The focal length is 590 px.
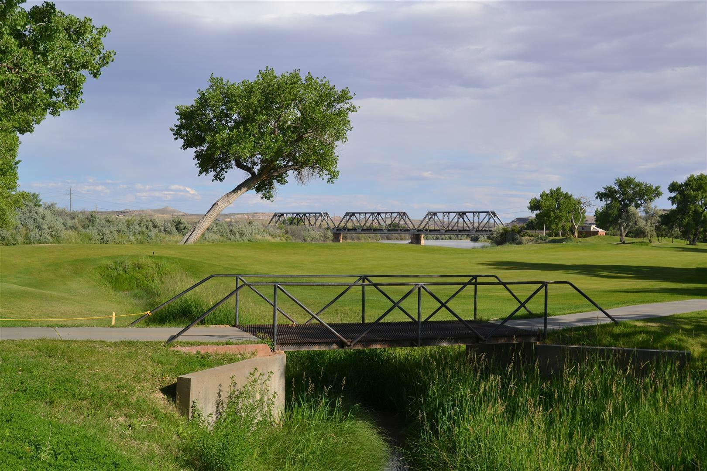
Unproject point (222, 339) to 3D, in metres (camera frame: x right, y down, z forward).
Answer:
(-1.94, 1.55, 8.80)

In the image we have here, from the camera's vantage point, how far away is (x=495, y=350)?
10.9 metres

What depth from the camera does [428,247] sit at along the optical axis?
48031 mm

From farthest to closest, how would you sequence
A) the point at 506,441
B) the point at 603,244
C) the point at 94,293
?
the point at 603,244, the point at 94,293, the point at 506,441

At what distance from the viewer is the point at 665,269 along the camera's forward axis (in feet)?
99.2

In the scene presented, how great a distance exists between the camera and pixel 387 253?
40719mm

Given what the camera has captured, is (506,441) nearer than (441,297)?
Yes

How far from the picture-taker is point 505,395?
866 cm

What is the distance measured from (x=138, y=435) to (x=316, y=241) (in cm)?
5682

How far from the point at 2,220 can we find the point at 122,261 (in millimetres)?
16138

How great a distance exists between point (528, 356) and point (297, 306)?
7874 millimetres

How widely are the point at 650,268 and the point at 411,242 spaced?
4114 centimetres

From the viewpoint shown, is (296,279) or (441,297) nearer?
(441,297)

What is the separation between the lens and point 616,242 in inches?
2808

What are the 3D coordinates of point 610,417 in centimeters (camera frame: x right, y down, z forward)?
(330, 234, 759)

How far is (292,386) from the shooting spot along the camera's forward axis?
10008mm

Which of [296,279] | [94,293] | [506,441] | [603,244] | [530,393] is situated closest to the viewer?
[506,441]

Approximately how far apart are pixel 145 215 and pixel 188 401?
42.3m

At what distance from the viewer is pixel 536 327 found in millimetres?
11469

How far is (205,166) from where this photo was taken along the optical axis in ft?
118

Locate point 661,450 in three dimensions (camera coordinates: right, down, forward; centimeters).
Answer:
(349, 244, 670)

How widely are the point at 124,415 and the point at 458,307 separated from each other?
11270 millimetres

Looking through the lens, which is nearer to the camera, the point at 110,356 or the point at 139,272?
the point at 110,356
